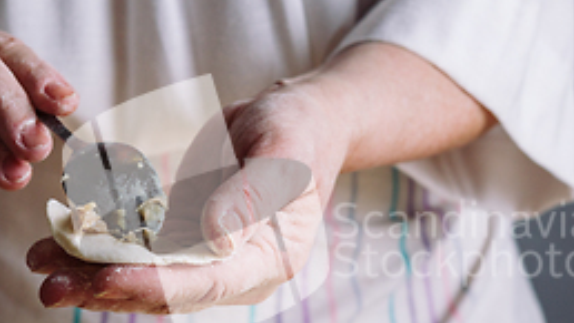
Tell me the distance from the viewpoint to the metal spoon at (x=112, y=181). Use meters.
0.737 meters
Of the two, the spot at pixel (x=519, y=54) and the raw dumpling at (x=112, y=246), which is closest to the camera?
The raw dumpling at (x=112, y=246)
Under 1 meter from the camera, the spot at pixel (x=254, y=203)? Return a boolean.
True
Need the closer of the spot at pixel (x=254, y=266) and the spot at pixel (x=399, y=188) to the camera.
The spot at pixel (x=254, y=266)
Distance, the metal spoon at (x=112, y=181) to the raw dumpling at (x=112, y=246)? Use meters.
0.050 meters
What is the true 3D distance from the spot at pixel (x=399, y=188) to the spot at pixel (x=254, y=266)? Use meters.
0.297 meters
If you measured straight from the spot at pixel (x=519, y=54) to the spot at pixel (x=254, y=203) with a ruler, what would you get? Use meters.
0.321 meters
